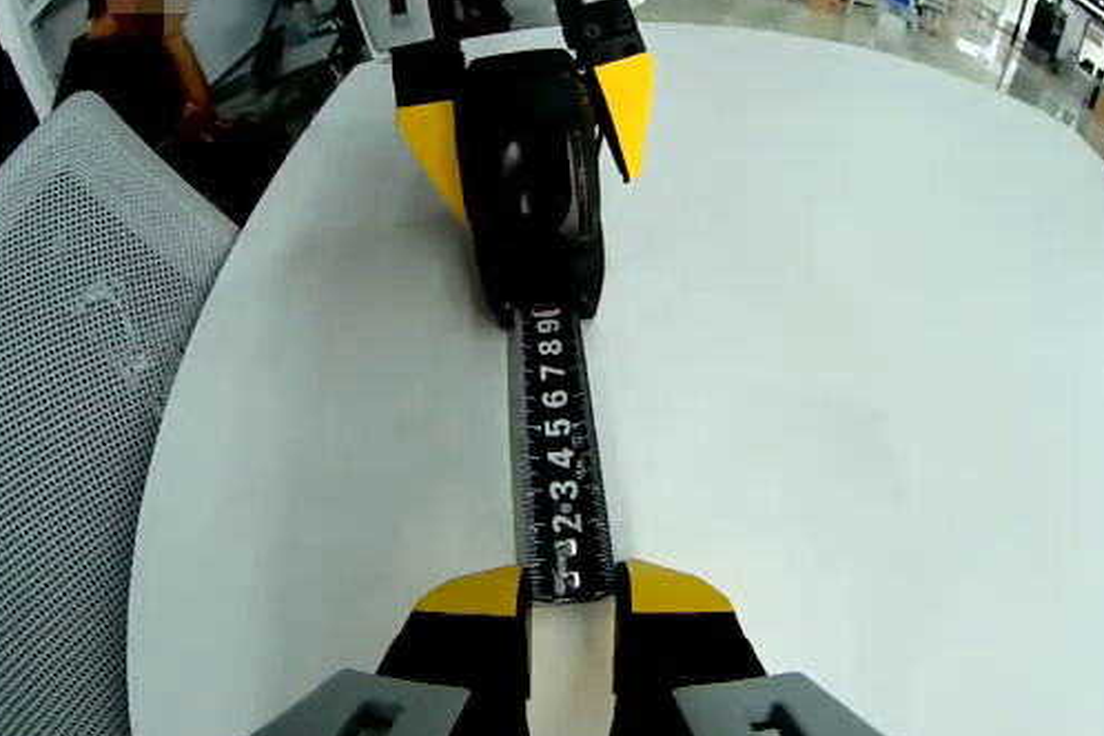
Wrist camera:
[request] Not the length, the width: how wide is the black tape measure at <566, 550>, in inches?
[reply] approximately 1.0 in
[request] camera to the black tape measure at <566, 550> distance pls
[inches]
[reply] approximately 4.6 in
